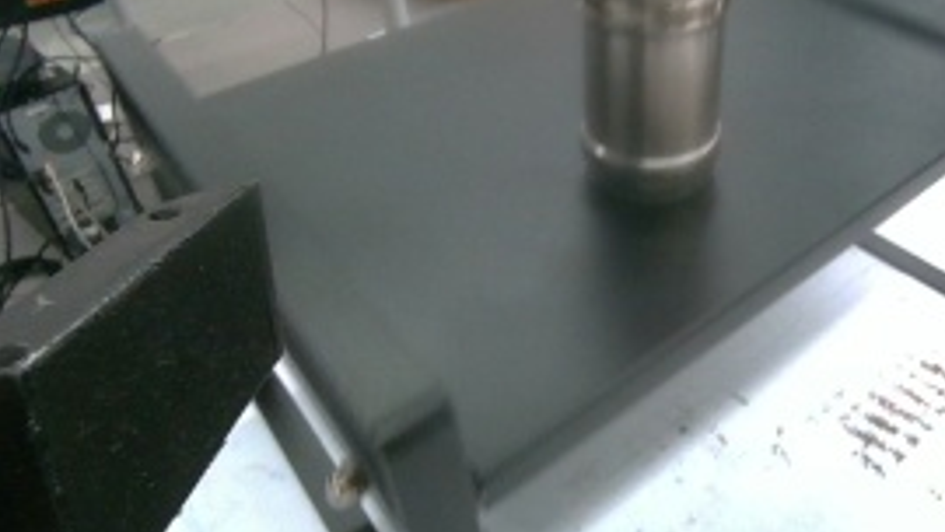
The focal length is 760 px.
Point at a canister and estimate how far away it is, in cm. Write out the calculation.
Pixel: (656, 47)
Edges: (586, 47), (722, 47)
Span in the image = 722 - 586 = 136 px
True span ≈ 3.6 cm
Depth = focal length · true span / span in the image = 760 · 3.6 / 136 = 20.1 cm
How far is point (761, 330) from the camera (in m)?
0.38
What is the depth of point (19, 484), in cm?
5.7
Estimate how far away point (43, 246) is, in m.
1.45
